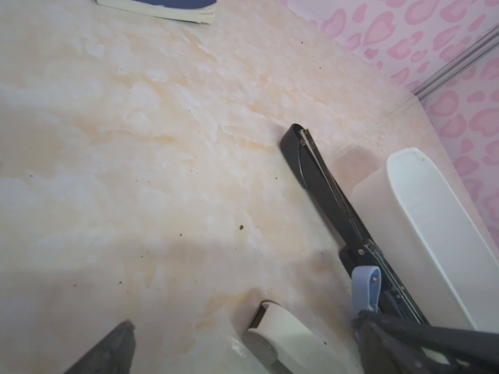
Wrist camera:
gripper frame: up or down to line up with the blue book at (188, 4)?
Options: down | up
up
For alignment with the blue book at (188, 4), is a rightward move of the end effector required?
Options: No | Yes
No
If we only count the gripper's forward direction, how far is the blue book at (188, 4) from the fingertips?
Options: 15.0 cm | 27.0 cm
27.0 cm
